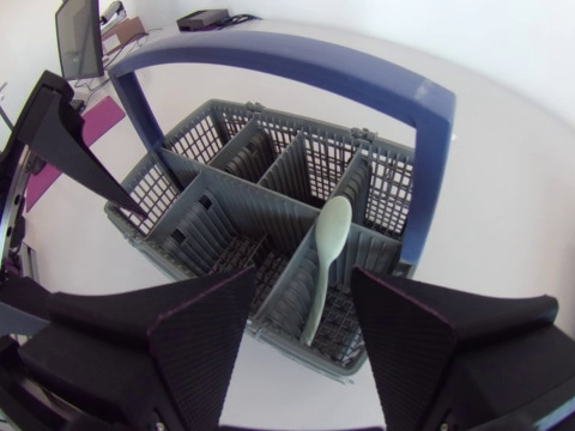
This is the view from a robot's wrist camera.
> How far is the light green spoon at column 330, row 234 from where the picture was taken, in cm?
About 14.5 centimetres.
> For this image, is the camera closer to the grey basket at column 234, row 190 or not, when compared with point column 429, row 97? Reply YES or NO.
NO.
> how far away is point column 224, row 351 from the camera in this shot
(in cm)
About 7.6 centimetres.
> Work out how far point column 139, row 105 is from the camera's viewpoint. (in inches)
About 6.8 inches.
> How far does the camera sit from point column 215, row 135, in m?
About 0.272 metres.
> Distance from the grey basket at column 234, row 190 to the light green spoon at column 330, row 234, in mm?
About 88 millimetres.
